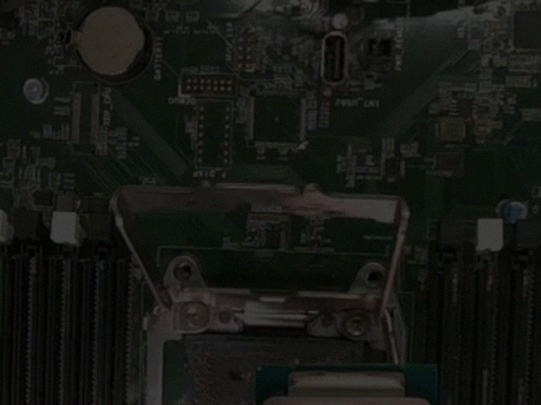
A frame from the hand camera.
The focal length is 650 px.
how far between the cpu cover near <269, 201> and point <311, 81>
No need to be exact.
Straight line: 37 mm.

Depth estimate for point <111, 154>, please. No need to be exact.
Its depth is about 194 mm.

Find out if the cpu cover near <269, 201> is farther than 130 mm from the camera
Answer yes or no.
Yes

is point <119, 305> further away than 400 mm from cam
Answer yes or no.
No

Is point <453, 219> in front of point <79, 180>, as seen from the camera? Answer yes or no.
Yes

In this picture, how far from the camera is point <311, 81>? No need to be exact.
I'd say 189 mm.

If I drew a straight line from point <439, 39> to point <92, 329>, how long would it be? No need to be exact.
It comes to 132 mm.

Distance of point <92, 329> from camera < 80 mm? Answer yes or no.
No

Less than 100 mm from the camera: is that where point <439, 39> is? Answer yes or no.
No

